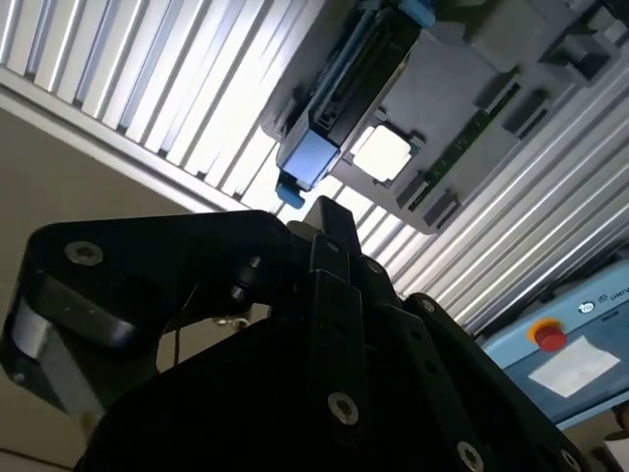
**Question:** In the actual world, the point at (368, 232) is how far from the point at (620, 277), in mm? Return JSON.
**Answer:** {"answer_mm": 267}

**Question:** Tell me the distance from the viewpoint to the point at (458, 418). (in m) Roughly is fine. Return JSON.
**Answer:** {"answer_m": 0.07}

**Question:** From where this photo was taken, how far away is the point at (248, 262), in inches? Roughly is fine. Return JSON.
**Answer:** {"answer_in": 4}

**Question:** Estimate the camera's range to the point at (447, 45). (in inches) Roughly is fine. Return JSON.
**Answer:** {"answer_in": 12}

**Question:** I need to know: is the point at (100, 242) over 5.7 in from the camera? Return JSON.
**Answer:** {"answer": false}

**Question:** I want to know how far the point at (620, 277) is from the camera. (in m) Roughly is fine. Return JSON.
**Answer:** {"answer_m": 0.40}

